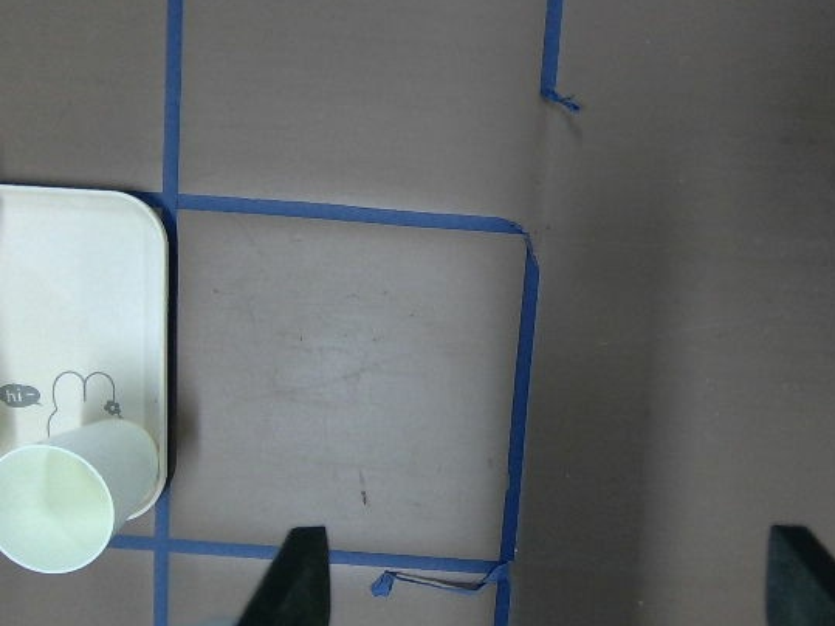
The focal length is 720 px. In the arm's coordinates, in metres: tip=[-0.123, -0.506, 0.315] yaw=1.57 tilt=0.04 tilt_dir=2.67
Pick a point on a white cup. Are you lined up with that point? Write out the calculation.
White cup: at (73, 487)
Spot straight below the gripper: (513, 330)
Gap right in the picture ≈ -0.296 m
Gap up in the picture ≈ -0.099 m
Picture right, in the arm's axes = (cos(yaw), sin(yaw)) = (cos(1.57), sin(1.57)) = (0.001, 1.000)
Picture up, in the arm's axes = (-sin(yaw), cos(yaw)) = (-1.000, 0.001)
Move = gap right × picture right + gap up × picture up = -0.296 × (0.001, 1.000) + (-0.099) × (-1.000, 0.001) = (0.099, -0.296) m
Goal = tip + move = (-0.123, -0.506) + (0.099, -0.296) = (-0.024, -0.802) m
Distance to move = √(0.099² + (-0.296)²) = 0.312 m
Lined up (within 0.02 m)? 0.312 ≥ 0.02, so no
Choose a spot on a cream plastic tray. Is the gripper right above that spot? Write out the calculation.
Cream plastic tray: at (84, 254)
Spot straight below the gripper: (513, 330)
Gap right in the picture ≈ -0.282 m
Gap up in the picture ≈ 0.056 m
Picture right, in the arm's axes = (cos(yaw), sin(yaw)) = (cos(1.57), sin(1.57)) = (0.001, 1.000)
Picture up, in the arm's axes = (-sin(yaw), cos(yaw)) = (-1.000, 0.001)
Move = gap right × picture right + gap up × picture up = -0.282 × (0.001, 1.000) + 0.056 × (-1.000, 0.001) = (-0.056, -0.282) m
Goal = tip + move = (-0.123, -0.506) + (-0.056, -0.282) = (-0.179, -0.788) m
Distance to move = √((-0.056)² + (-0.282)²) = 0.288 m
Lined up (within 0.02 m)? 0.288 ≥ 0.02, so no
